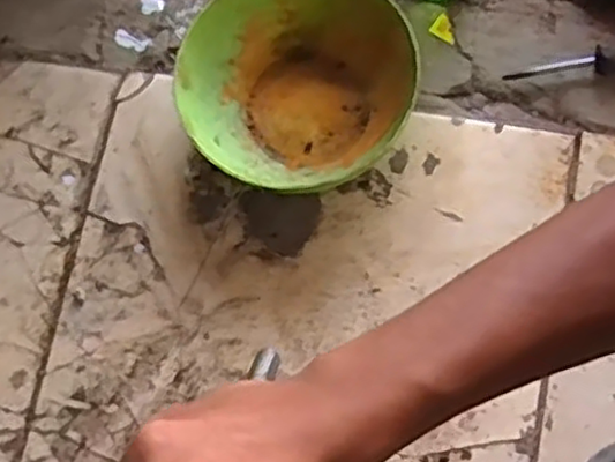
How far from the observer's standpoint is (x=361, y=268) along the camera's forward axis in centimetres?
66.9

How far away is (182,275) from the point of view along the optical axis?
0.687m

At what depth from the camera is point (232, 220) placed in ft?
2.292

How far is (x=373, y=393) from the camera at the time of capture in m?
0.344

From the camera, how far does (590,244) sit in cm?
35.4

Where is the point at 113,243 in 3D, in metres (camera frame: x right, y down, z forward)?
(-0.165, 0.011, 0.704)

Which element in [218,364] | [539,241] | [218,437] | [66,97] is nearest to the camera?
[218,437]

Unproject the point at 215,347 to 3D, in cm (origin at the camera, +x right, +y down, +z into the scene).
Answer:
(-7.6, 9.7, 67.2)

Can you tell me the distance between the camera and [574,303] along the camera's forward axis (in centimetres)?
34.8

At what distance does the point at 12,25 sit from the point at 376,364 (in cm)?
58.6

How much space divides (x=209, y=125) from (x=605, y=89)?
33.6 cm

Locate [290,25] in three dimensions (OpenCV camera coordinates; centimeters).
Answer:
(-1.4, -18.2, 72.2)

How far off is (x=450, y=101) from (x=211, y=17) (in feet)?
0.711

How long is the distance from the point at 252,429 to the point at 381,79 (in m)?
0.426

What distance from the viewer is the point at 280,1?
0.713m

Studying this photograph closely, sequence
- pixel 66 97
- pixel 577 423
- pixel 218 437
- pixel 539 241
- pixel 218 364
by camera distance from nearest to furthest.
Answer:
pixel 218 437
pixel 539 241
pixel 577 423
pixel 218 364
pixel 66 97

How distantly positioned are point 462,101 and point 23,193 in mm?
394

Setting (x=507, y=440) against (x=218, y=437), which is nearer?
(x=218, y=437)

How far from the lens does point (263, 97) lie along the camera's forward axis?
72.0 cm

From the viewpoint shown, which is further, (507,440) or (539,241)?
(507,440)

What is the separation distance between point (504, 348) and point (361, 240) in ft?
1.090

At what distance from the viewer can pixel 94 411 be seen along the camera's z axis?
67.2 cm

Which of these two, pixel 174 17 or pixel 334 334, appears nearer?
pixel 334 334
